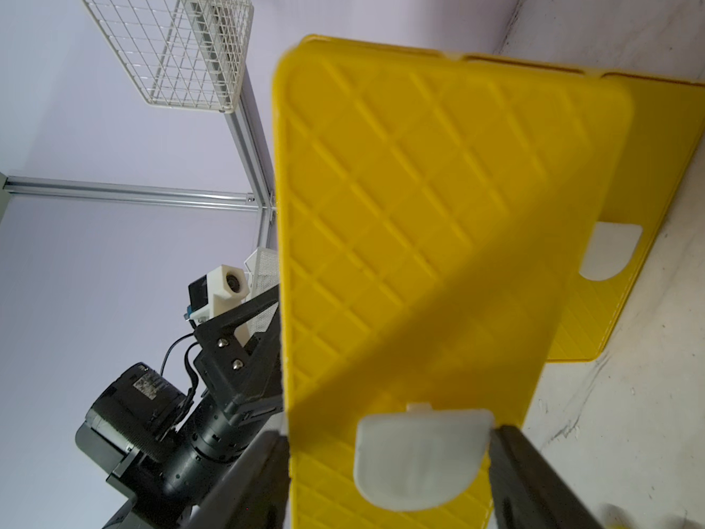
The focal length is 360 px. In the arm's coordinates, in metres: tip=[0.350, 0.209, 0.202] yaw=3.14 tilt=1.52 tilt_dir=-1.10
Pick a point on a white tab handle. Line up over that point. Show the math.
White tab handle: pixel (426, 460)
Where the gripper would land: (387, 447)
Gap right in the picture ≈ 0.003 m
Gap up in the picture ≈ -0.003 m
Picture right, in the arm's axes = (cos(yaw), sin(yaw)) = (cos(3.14), sin(3.14)) = (-1.000, 0.002)
Picture up, in the arm's axes = (-sin(yaw), cos(yaw)) = (-0.002, -1.000)
Move = gap right * picture right + gap up * picture up = 0.003 * (-1.000, 0.002) + (-0.003) * (-0.002, -1.000) = (-0.003, 0.003) m
Target = tip + move = (0.350, 0.209) + (-0.003, 0.003) = (0.347, 0.212) m
Length of the move = sqrt((-0.003)^2 + 0.003^2) = 0.004 m
Lined up already (within 0.02 m)? 0.004 < 0.02, so yes
